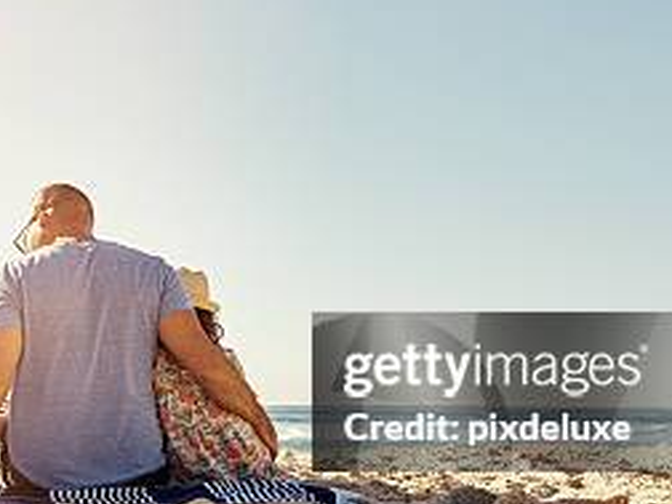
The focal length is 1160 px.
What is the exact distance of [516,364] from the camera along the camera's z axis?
11663mm

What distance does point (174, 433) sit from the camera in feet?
16.3

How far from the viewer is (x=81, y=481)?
15.7 feet

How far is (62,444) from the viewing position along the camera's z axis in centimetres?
481

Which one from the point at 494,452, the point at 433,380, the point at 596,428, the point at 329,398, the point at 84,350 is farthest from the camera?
the point at 596,428

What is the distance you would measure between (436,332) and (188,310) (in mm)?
7356

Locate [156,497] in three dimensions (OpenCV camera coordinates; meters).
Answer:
(-0.71, 0.97, 4.52)

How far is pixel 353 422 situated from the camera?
1694 cm

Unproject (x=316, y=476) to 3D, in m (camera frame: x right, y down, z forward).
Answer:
(-0.13, 1.41, 7.37)

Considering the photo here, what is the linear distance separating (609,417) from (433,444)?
11.0 meters

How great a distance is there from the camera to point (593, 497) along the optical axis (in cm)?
547

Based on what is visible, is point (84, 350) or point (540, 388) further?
point (540, 388)

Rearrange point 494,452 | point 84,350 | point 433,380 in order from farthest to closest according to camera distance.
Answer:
point 494,452 → point 433,380 → point 84,350

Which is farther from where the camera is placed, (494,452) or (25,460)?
(494,452)

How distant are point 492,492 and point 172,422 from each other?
1.55 meters

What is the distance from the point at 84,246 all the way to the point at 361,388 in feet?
12.3

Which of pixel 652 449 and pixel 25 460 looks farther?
pixel 652 449

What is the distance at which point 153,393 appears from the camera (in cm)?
498

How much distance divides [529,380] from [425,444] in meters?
4.22

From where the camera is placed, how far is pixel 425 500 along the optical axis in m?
5.25

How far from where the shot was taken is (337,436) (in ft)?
66.5

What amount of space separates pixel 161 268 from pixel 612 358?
1126 cm

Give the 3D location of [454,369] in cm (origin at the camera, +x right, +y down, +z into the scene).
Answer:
(113, 114, 1158)
